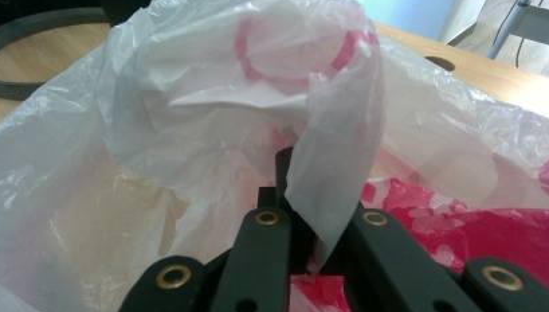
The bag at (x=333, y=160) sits 0.073 m from the camera.
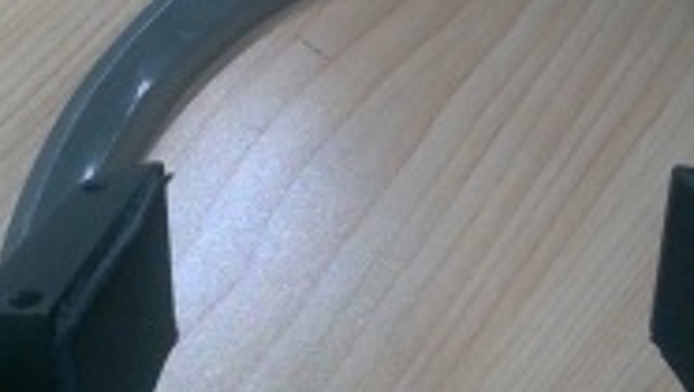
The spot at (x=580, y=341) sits 0.190 m from the camera.
